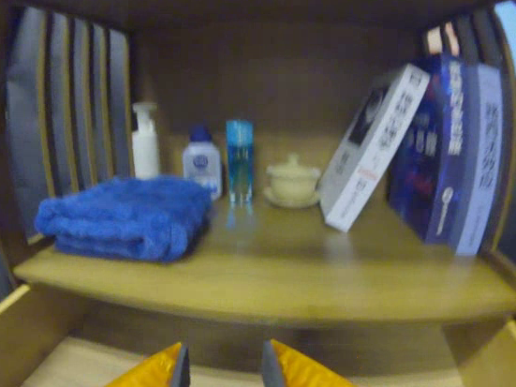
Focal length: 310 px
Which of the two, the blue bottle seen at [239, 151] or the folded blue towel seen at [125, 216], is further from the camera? The blue bottle.
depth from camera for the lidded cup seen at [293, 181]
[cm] Roughly 40.8 centimeters.
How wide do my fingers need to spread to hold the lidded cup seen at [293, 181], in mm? Roughly 76 millimeters.
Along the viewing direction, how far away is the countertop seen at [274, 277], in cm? Roughly 26.8 centimeters.
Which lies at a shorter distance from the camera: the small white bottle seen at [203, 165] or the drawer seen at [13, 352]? The drawer.
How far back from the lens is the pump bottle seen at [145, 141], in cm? Roughly 45.8 centimeters.
